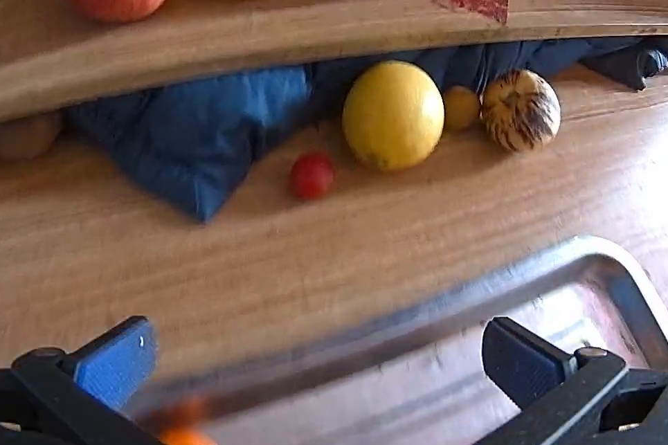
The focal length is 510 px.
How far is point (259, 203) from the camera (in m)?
0.266
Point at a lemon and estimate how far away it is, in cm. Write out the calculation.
Location: (393, 115)
Opposite edges: (393, 61), (393, 170)
Apparent size = 170 - 61 = 109 px
Physical size ≈ 5.8 cm
Distance = focal length · physical size / apparent size = 510 · 5.8 / 109 = 27.1 cm
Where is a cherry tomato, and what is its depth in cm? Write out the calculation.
Location: (313, 171)
Opposite edges: (311, 152), (311, 199)
Apparent size = 199 - 152 = 47 px
Physical size ≈ 2.4 cm
Distance = focal length · physical size / apparent size = 510 · 2.4 / 47 = 26.0 cm
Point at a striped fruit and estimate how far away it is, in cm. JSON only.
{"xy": [520, 113], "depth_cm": 27.4}
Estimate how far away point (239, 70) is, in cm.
24.5
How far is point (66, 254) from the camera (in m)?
0.235
